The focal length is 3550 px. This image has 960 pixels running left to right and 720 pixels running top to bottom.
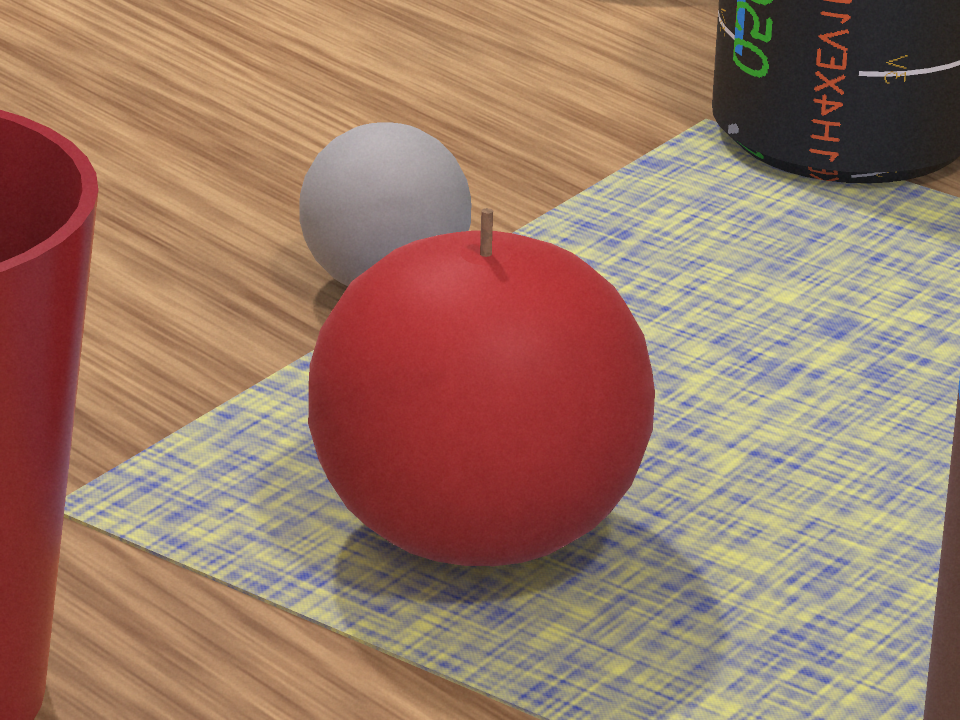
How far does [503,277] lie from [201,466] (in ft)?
0.33

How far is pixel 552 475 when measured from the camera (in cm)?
73.7

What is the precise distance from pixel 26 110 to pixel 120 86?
0.03 m

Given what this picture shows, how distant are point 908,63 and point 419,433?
25.0cm

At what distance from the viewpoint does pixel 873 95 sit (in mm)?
932

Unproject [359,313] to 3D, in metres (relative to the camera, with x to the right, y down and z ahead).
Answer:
(-0.025, -0.010, 0.748)

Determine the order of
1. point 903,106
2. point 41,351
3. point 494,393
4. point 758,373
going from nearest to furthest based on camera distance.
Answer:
1. point 41,351
2. point 494,393
3. point 758,373
4. point 903,106

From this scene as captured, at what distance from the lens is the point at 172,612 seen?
0.75 metres

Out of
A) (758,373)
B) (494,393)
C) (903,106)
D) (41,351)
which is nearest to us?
(41,351)

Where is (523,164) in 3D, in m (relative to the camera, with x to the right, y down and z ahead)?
(0.012, -0.053, 0.958)

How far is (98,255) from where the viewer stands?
902 mm

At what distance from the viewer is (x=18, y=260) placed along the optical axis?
25.44 inches

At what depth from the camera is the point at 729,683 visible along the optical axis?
0.73 m

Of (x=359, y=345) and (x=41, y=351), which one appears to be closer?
(x=41, y=351)

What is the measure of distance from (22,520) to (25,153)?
7.4 centimetres

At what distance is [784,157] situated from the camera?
3.108ft

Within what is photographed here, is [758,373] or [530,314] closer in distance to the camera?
[530,314]

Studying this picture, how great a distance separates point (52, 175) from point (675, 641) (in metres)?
0.17

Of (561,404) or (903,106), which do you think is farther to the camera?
(903,106)

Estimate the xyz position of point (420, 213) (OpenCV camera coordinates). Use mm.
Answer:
(-14, -35, 860)

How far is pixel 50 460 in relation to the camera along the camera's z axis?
68.1cm

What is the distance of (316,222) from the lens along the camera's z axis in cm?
86.6

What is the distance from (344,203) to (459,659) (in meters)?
0.16
